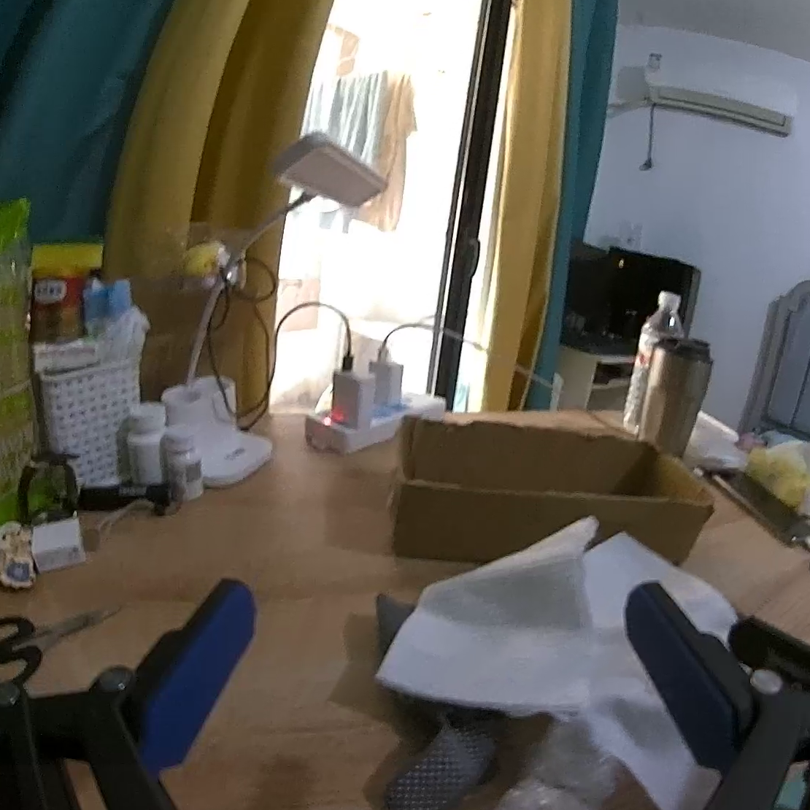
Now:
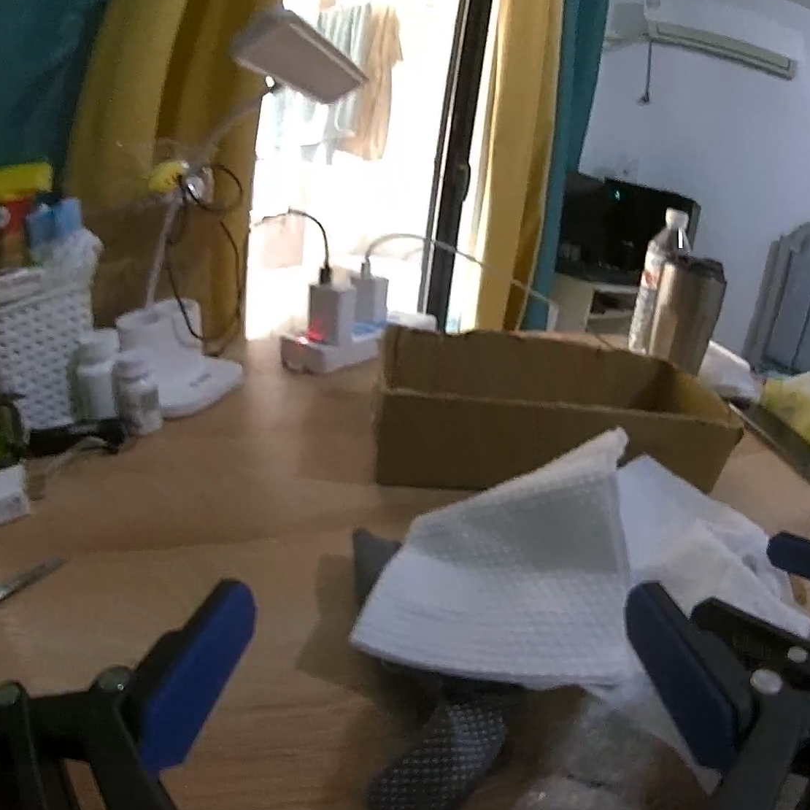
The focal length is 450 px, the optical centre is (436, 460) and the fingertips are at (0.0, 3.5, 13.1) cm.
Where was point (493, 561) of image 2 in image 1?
[487, 620]
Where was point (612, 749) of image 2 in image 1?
[574, 761]
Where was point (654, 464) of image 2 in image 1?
[630, 541]
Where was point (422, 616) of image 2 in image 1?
[430, 661]
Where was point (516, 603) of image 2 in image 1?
[503, 651]
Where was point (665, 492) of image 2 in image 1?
[637, 565]
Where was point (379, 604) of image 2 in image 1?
[397, 652]
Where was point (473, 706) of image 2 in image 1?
[470, 729]
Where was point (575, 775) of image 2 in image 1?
[544, 779]
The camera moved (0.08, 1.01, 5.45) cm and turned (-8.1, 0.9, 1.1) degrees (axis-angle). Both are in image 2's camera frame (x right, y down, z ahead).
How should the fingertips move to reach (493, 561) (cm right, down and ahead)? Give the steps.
Same point in image 1: (487, 620)
Lens distortion: too large to triangulate
Depth by eye ≈ 17.9 cm
Right of the camera = (x - centre x) × depth / focal length = (493 - 436) × 17.9 / 450 = 2.3 cm
Down from the camera = (y - centre y) × depth / focal length = (561 - 460) × 17.9 / 450 = 4.0 cm
From the fingertips = (right, down, depth) - fingertips = (2.3, 4.0, 17.9) - (0.0, 3.5, 13.1) = (2.3, 0.5, 4.8) cm
If I closed now, would that point be between the fingertips? no
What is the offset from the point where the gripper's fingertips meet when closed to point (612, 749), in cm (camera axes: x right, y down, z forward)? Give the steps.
Same point in image 1: (574, 761)
Lens distortion: too large to triangulate
Depth by eye ≈ 11.5 cm
Right of the camera ≈ 5.7 cm
Down from the camera ≈ 9.3 cm
From the fingertips = (right, down, depth) - fingertips = (5.7, 9.3, 11.5) - (0.0, 3.5, 13.1) = (5.7, 5.8, -1.6) cm
If I closed now, would that point be between the fingertips? no
